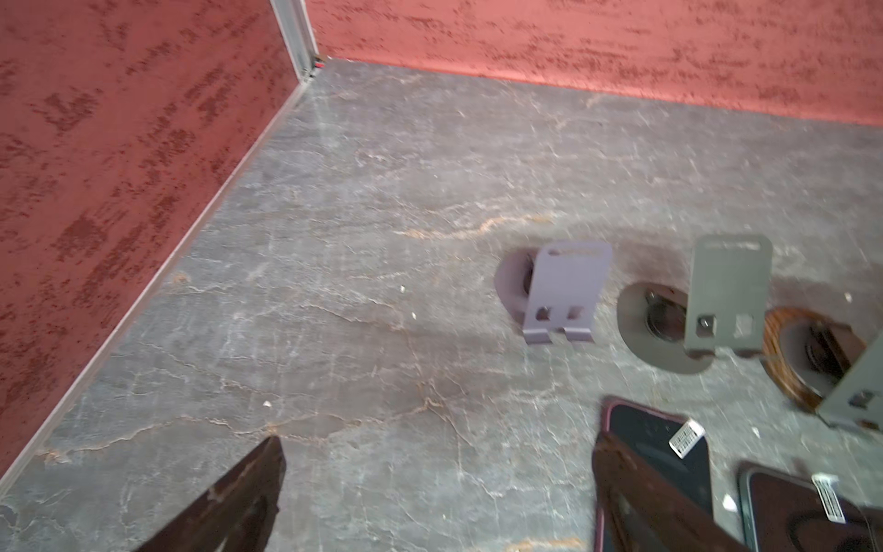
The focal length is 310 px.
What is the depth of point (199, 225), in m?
0.406
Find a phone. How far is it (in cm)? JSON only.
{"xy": [645, 428], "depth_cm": 23.5}
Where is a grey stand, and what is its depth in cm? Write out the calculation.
Location: (547, 282)
Endpoints: (498, 294), (601, 290)
Size in the image = sqrt((601 - 498)^2 + (294 - 290)^2) = 103 px
Physical size ≈ 8.9 cm
Distance from the camera = focal length * physical size / size in the image = 310 * 8.9 / 103 = 26.8 cm
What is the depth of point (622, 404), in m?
0.245
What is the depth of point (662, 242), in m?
0.330
